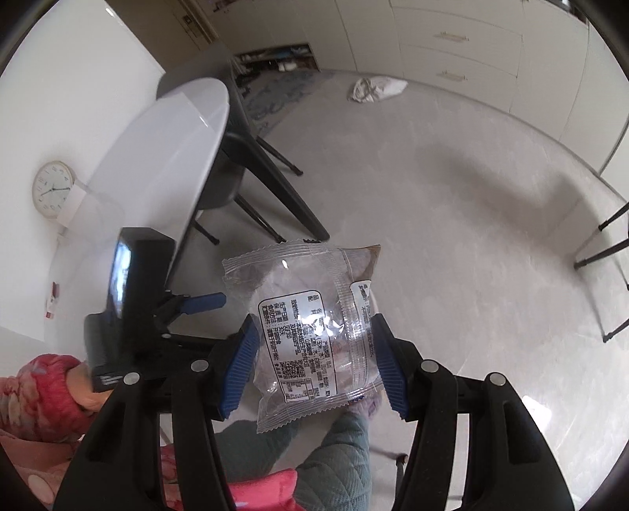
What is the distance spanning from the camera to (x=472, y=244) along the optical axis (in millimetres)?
826

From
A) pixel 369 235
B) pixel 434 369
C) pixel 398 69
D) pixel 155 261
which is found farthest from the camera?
pixel 398 69

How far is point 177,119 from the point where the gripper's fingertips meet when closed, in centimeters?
62.9

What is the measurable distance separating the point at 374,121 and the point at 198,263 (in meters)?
1.31

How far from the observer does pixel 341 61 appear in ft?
4.77

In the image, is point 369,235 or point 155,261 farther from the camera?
point 369,235

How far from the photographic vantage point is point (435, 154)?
3.375ft

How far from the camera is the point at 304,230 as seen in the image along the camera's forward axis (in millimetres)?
1106

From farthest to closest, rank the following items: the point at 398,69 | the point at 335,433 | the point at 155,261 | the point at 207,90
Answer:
the point at 398,69 → the point at 335,433 → the point at 207,90 → the point at 155,261

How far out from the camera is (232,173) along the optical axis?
769 mm

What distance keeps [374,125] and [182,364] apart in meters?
1.45

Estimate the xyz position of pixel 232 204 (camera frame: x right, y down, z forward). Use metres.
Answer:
(-0.470, -0.323, 1.337)

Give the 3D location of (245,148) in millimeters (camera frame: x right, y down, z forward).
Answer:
(-163, -268, 529)

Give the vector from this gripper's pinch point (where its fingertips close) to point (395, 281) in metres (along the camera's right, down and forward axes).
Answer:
(0.315, 0.047, 0.758)

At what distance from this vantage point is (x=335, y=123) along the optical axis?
132.3cm

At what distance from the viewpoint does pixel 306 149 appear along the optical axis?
1.31m

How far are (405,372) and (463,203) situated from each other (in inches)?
42.34

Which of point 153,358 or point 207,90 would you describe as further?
point 207,90

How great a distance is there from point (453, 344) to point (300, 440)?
697 millimetres

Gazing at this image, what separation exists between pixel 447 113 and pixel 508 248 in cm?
90.5

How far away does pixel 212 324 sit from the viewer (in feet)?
3.58

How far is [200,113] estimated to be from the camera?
426mm

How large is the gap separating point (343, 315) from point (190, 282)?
1328mm

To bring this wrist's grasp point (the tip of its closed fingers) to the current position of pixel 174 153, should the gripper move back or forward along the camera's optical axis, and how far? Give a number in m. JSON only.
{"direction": "forward", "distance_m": 0.258}

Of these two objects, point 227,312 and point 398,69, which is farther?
point 398,69

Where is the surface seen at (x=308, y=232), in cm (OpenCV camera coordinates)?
(-1.9, -12.0, 109.4)

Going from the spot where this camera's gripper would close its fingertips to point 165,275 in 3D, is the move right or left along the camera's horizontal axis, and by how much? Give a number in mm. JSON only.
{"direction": "left", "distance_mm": 85}
